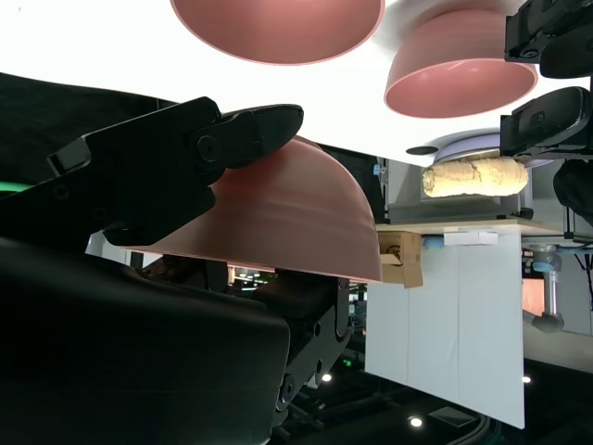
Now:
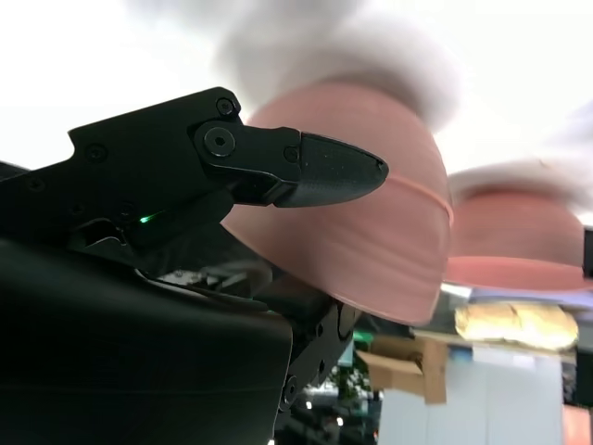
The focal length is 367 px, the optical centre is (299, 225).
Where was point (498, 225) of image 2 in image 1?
[448, 39]
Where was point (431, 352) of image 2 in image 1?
[407, 244]
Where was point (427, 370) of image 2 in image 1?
[405, 259]
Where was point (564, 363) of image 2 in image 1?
[523, 236]
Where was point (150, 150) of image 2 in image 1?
on the gripper
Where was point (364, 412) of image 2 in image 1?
[352, 314]
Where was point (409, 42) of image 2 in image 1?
out of view
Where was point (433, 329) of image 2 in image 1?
[406, 222]
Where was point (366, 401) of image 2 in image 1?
[352, 305]
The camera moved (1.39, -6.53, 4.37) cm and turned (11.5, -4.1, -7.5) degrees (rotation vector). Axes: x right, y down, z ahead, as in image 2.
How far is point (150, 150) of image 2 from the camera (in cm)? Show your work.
In image 1: it moves with the camera, so can't triangulate
Depth by eye ≈ 7.5 cm
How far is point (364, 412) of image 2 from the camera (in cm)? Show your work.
In image 1: (352, 314)
Lens distortion: small
With the camera's turn undone = (352, 314) rotated by (-11.5, 4.1, 7.5) degrees = (366, 407)
Parallax in y = 407 − 412 = -5 px, too small to triangulate
Depth by eye ≈ 463.5 cm
